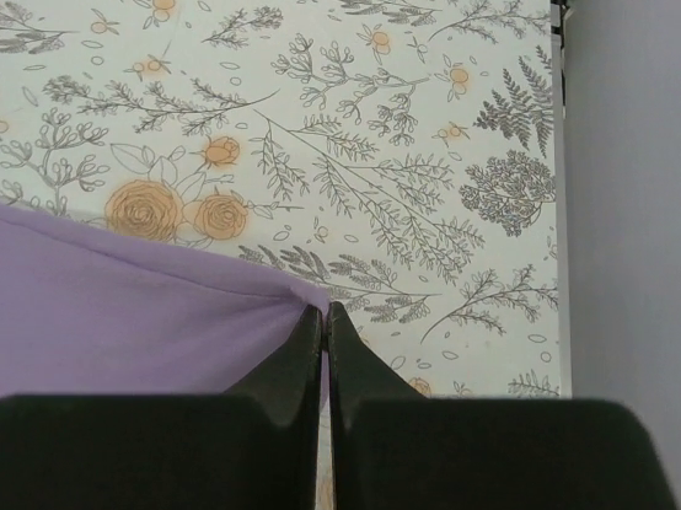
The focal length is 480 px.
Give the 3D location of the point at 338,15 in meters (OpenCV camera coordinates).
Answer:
(-0.001, -0.158, 0.315)

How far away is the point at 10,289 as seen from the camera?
22.6cm

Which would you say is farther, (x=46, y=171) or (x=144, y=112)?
(x=144, y=112)

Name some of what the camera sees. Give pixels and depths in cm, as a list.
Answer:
- cloth (97, 301): 23.2 cm

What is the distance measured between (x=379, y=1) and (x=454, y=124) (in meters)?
0.101

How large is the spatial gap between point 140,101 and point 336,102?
11.4 centimetres

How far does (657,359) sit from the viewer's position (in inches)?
10.32

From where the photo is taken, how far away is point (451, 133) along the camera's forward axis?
0.308 metres

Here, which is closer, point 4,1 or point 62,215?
point 62,215

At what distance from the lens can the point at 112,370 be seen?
227 mm

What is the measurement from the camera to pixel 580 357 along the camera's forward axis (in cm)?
28.5

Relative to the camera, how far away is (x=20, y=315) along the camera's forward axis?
22.4 cm

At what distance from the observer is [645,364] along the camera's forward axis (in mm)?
268

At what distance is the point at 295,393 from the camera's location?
80 millimetres

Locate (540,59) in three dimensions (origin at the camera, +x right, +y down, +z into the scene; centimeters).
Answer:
(14.1, -13.8, 34.1)

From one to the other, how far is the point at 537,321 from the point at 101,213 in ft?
0.823

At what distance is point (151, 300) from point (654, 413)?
0.874ft

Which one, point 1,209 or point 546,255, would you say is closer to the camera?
point 1,209
